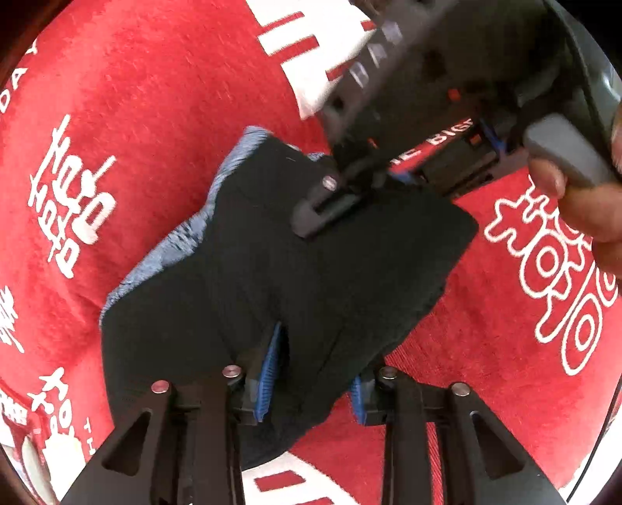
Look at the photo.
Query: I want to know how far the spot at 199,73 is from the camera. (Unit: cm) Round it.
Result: Seen from the camera, the spot at 199,73 lies at a depth of 14 cm.
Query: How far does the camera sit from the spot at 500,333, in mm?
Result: Looking through the camera, the spot at 500,333 is about 127 mm away.
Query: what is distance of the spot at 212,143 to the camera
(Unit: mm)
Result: Along the camera's viewing axis, the spot at 212,143 is 191 mm out.
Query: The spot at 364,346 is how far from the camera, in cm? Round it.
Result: Along the camera's viewing axis, the spot at 364,346 is 8 cm out.
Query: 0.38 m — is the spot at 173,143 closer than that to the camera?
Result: yes
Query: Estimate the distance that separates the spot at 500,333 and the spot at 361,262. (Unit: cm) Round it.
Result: In the real scene, the spot at 500,333 and the spot at 361,262 are separated by 13 cm, point to point.
